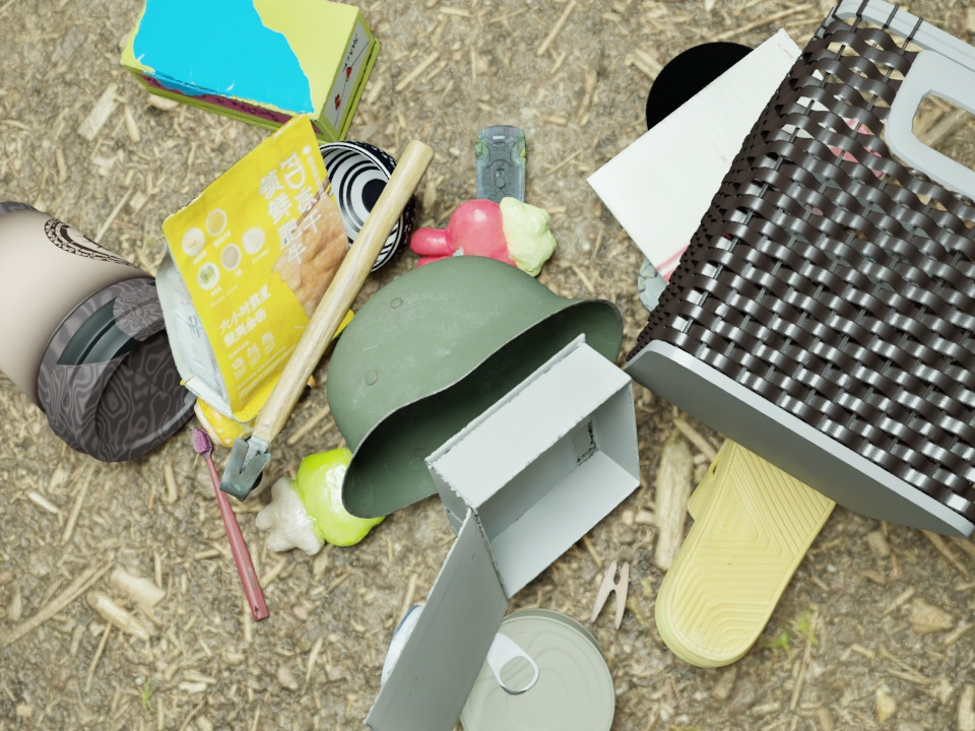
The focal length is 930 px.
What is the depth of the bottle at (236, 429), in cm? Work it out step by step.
Opposite edges: (194, 411), (317, 386)
Physical span across the line of sight ≈ 11.6 cm
Span in the image = √((317 - 194)² + (411 - 386)²) = 126 px
Distance = focal length · physical span / span in the image = 930 · 11.6 / 126 = 85.6 cm
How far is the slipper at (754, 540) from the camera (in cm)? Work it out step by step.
Opposite edges: (784, 471), (676, 656)
Physical span across the line of sight ≈ 17.8 cm
Span in the image = √((784 - 676)² + (656 - 471)²) = 214 px
Distance = focal length · physical span / span in the image = 930 · 17.8 / 214 = 77.4 cm
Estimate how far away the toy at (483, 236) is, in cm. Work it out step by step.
Opposite edges: (412, 235), (556, 248)
Physical span across the line of sight ≈ 13.1 cm
Span in the image = √((556 - 412)² + (248 - 235)²) = 145 px
Distance = focal length · physical span / span in the image = 930 · 13.1 / 145 = 84.0 cm
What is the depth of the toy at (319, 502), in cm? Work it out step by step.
Opposite edges: (255, 524), (383, 518)
Physical span across the line of sight ≈ 11.7 cm
Span in the image = √((383 - 255)² + (524 - 518)²) = 128 px
Distance = focal length · physical span / span in the image = 930 · 11.7 / 128 = 85.0 cm
